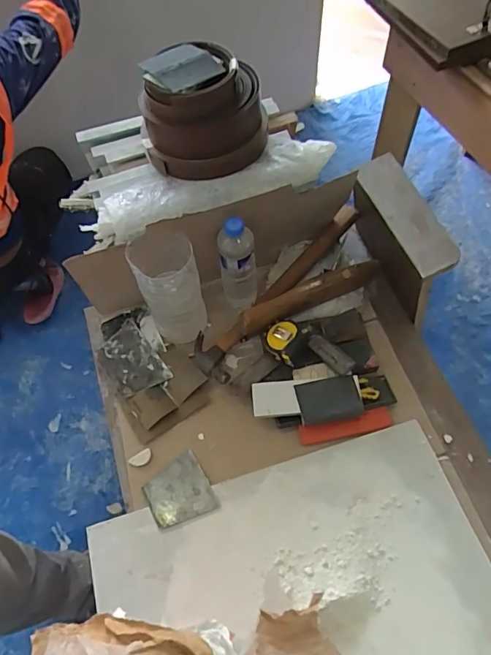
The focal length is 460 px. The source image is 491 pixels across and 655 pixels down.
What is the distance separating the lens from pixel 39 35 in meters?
1.000

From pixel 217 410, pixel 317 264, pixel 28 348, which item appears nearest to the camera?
pixel 217 410

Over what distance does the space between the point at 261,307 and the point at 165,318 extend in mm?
166

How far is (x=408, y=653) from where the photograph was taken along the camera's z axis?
640 mm

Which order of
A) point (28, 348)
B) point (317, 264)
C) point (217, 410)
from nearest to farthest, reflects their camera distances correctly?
point (217, 410), point (317, 264), point (28, 348)

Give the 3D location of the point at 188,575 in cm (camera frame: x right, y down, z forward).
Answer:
(-8.5, 37.1, 69.1)

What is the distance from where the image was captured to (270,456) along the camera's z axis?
2.526 ft

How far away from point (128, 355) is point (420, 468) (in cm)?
54.6

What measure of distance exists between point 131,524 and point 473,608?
519mm

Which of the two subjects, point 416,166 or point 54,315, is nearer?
point 54,315

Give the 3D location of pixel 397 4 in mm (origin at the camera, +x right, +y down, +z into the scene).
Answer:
(346, -738, 1054)

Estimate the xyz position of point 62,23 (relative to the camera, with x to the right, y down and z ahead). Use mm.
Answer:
(-409, -679, 1032)

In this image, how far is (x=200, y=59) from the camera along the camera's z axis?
0.705 meters

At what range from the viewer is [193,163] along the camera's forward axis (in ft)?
2.412

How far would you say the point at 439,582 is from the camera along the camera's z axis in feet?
2.196

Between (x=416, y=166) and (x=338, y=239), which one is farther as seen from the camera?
(x=416, y=166)

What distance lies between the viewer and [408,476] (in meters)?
0.740

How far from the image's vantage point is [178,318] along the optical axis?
796 mm

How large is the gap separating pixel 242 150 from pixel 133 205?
0.195 metres

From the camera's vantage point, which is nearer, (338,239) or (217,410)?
(217,410)

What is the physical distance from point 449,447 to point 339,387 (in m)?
0.209

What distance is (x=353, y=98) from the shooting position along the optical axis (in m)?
1.908

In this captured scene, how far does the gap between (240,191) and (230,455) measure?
1.415ft
